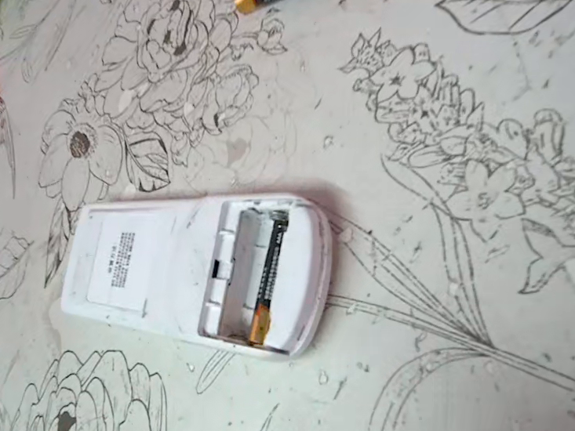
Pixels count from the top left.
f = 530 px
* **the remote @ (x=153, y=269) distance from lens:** 21.8 cm
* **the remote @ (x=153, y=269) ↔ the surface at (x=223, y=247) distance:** 3.8 cm
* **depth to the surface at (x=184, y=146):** 25.7 cm
